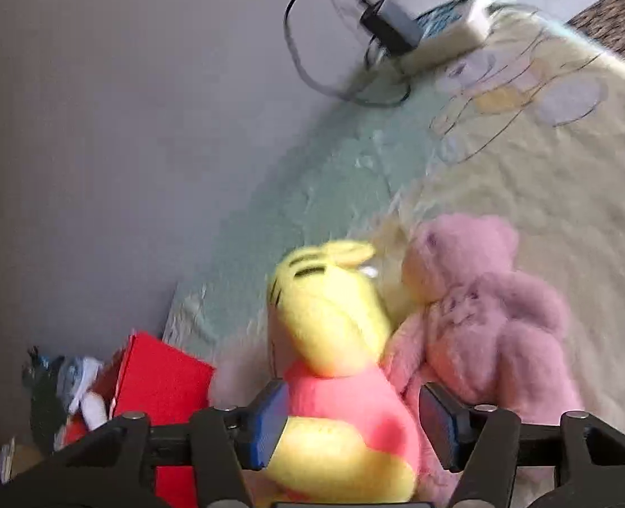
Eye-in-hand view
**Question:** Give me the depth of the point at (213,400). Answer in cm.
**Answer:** approximately 29.4 cm

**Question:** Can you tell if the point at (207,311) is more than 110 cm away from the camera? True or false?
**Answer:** false

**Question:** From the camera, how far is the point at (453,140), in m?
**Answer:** approximately 0.348 m

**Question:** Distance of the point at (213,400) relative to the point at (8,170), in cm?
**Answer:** approximately 69.9 cm

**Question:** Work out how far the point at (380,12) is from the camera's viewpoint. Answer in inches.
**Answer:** approximately 16.0 in

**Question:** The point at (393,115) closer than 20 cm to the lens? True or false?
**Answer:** false

